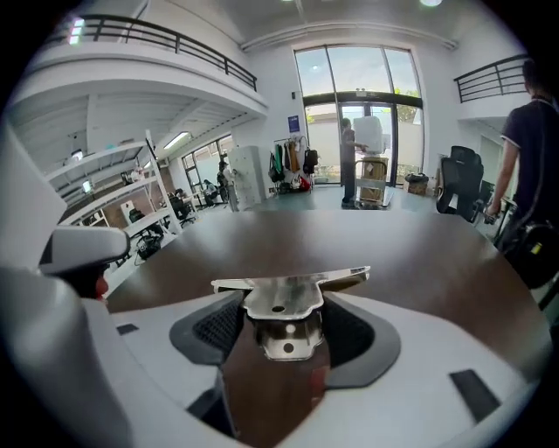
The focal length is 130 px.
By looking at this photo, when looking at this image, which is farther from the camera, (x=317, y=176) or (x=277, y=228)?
(x=317, y=176)

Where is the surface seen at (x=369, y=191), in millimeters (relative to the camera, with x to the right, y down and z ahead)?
(1509, -615, 1982)

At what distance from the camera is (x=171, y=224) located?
10.678 ft

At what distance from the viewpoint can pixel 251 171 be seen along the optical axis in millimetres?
3755

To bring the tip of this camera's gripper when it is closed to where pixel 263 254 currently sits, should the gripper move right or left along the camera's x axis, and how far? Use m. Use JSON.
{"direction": "left", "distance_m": 0.041}

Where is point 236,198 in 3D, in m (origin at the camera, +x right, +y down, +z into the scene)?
(-1.446, -0.902, 3.960)

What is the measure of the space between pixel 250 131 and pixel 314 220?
4.389m

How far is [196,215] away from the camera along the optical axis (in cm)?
408.5

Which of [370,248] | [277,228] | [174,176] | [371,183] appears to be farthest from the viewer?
[174,176]

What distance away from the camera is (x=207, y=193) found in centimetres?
496.4

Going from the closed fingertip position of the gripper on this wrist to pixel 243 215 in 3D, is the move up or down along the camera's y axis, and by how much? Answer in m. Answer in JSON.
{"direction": "up", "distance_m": 0.102}

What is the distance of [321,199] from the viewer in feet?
10.047

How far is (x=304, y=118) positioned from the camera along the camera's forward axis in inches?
116.85

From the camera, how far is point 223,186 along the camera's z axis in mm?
3578

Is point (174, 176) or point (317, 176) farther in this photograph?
point (174, 176)

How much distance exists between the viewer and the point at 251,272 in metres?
0.276

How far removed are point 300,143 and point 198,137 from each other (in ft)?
13.031

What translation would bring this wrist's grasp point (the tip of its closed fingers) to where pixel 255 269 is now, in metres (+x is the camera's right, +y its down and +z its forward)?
(-0.053, 0.043, 0.176)

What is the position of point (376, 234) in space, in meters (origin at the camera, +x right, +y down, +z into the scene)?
(0.263, 0.020, 0.320)

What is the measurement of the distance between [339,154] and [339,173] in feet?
1.897

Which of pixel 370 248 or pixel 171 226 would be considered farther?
pixel 171 226

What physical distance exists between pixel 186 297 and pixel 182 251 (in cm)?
21.7

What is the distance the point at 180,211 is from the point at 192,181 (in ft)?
8.649

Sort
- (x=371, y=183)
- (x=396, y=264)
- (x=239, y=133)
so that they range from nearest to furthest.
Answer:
(x=396, y=264), (x=371, y=183), (x=239, y=133)

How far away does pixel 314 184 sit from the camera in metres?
4.071

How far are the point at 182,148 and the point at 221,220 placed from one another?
6473mm

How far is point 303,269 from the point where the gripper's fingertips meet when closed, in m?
0.169
